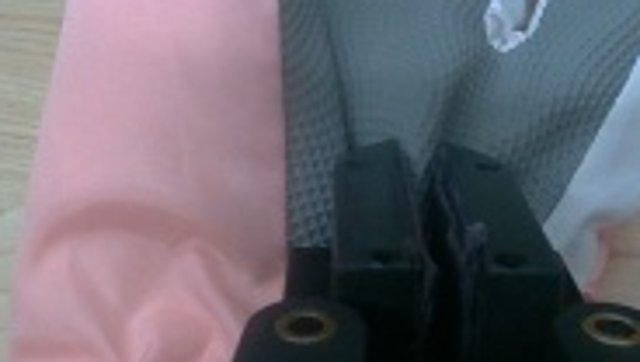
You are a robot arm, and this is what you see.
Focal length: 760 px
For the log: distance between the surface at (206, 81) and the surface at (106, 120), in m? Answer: Approximately 0.017 m.
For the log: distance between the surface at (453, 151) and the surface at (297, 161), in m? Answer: Approximately 0.022 m.
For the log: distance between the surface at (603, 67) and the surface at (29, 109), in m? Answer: Approximately 0.133 m.
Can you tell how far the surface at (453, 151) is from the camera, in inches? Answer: It's 3.9 in away.
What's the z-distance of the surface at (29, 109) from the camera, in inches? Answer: 7.2 in.
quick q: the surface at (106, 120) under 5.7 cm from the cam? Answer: No
